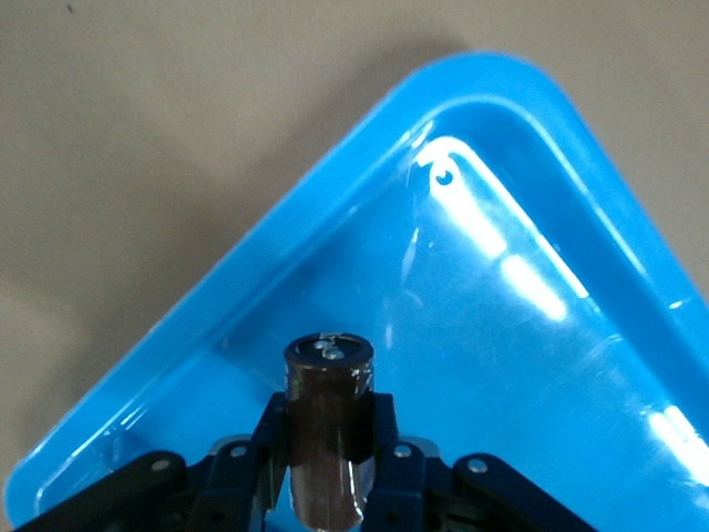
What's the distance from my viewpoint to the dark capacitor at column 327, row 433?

Approx. 13.4 centimetres.

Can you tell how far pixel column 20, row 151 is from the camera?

Approx. 14.9 centimetres.

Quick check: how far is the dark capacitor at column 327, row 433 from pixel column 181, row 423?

Approx. 9.1 centimetres.

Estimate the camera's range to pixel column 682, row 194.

Approx. 16.9 centimetres.

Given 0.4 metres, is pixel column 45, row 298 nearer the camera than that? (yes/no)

Yes.

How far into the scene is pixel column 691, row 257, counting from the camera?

Approx. 17.9 centimetres.

